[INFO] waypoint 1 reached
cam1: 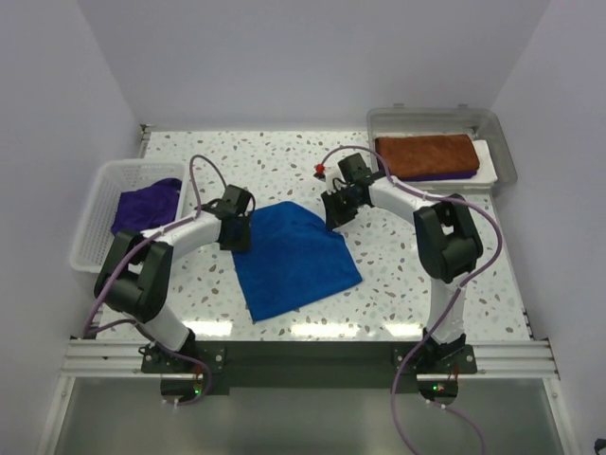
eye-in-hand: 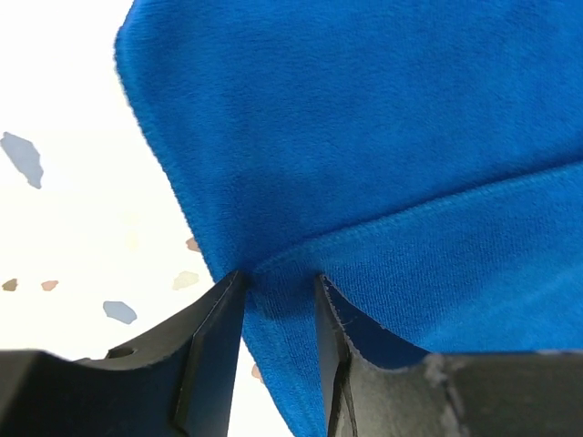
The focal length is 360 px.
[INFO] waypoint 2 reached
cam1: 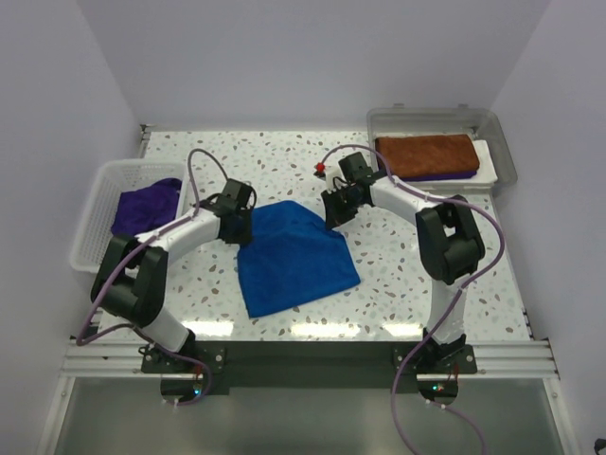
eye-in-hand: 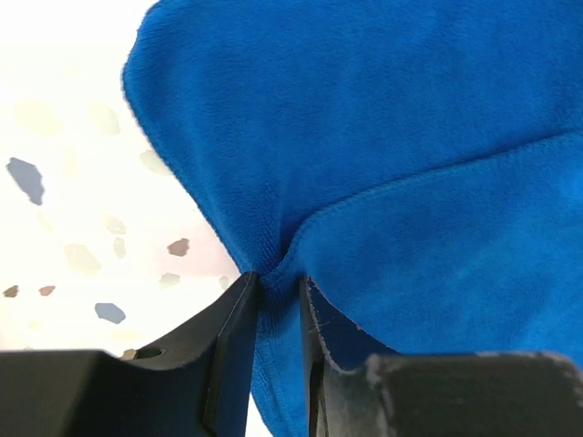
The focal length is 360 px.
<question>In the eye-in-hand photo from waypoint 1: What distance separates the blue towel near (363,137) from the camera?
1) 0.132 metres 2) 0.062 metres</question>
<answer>1</answer>
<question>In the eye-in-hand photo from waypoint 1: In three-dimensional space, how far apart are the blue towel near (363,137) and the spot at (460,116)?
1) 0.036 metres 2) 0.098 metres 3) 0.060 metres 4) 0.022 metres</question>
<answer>1</answer>
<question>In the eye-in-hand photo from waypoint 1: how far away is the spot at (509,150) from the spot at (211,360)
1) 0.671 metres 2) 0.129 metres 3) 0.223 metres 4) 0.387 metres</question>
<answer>2</answer>
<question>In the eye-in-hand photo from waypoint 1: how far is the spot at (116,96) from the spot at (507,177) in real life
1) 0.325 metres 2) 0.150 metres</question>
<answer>2</answer>
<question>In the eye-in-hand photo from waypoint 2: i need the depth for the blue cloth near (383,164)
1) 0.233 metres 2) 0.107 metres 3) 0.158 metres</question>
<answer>3</answer>
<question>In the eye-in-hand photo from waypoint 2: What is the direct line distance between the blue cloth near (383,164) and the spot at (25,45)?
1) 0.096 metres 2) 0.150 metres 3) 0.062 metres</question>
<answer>2</answer>
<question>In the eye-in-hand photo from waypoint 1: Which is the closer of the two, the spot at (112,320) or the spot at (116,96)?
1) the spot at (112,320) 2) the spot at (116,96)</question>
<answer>2</answer>
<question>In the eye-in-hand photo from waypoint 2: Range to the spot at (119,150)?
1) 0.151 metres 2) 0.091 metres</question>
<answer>1</answer>
